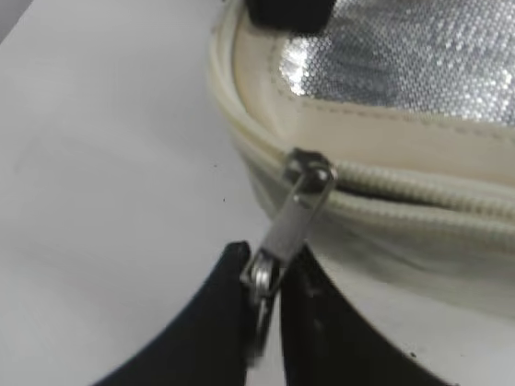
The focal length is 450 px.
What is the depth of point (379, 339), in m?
0.07
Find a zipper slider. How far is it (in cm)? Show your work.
Position in the image: (310, 171)
Opposite edges: (252, 318), (318, 153)
Size in the image = sqrt((318 - 252)**2 + (318 - 153)**2) = 178 px
Physical size ~ 3.7 cm
Distance from the camera = focal length * physical size / size in the image = 450 * 3.7 / 178 = 9.4 cm
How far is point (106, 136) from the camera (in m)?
0.29
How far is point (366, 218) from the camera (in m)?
0.09
